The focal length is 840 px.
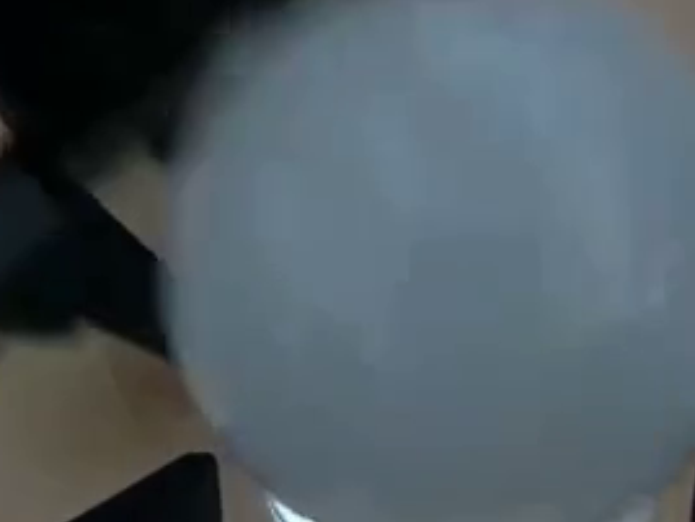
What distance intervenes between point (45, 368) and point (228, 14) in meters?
0.120

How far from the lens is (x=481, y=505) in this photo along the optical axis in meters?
0.079

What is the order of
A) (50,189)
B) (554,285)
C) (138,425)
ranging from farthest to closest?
(138,425), (50,189), (554,285)

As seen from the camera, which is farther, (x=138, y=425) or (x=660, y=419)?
(x=138, y=425)

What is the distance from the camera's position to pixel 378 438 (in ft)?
0.259

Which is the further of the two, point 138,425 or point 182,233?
point 138,425

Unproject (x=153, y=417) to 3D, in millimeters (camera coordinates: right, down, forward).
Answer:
(-52, 42, 225)

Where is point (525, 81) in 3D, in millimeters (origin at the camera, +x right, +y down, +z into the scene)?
(16, -16, 78)

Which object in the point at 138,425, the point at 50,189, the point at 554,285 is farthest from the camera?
the point at 138,425

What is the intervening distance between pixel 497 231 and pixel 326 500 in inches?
1.21

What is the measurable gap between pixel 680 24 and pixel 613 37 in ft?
0.585

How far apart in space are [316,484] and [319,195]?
0.028 meters

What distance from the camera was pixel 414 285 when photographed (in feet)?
0.255

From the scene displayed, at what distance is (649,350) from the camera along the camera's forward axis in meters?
0.078

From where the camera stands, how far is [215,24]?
160mm

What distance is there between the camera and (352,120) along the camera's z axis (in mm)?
80

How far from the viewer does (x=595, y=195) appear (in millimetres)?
77

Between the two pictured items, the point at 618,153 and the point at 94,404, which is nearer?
the point at 618,153

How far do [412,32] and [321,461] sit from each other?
41 mm

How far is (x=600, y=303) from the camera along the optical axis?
3.04 inches

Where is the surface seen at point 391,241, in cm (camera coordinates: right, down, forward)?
(0.4, -0.2, 7.8)

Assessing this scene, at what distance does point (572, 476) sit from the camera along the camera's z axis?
0.257 feet

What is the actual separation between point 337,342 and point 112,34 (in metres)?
0.094
